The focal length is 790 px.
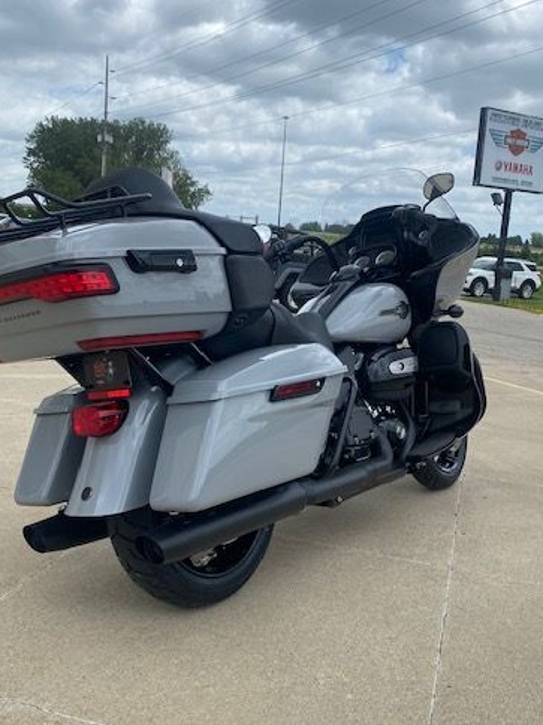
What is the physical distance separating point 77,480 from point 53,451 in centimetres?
26

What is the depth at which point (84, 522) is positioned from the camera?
118 inches

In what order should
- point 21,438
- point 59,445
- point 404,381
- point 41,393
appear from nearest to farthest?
point 59,445, point 404,381, point 21,438, point 41,393

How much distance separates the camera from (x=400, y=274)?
13.8 feet

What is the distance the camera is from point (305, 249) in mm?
4658

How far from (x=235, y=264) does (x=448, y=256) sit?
176 centimetres

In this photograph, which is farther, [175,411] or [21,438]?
[21,438]

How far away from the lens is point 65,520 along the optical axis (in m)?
2.97

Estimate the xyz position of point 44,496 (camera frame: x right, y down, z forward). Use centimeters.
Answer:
(-84, 49, 290)

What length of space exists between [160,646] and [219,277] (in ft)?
4.29

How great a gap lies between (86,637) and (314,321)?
63.7 inches

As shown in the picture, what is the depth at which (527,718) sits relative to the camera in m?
2.46

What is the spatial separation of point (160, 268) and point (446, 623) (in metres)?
1.75

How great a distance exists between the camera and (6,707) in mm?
2364

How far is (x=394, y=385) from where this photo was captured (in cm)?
399

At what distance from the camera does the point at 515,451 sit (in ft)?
19.0

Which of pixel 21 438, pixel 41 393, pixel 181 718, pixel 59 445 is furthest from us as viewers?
pixel 41 393

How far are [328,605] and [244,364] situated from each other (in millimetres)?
1052

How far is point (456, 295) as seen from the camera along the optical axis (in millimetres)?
4459

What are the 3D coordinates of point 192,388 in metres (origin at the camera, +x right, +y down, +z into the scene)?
(-0.28, 0.09, 2.77)

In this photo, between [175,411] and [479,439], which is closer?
[175,411]

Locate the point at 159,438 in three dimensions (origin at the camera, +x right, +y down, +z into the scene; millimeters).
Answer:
(-396, 267, 2790)

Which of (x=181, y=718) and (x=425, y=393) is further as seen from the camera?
(x=425, y=393)
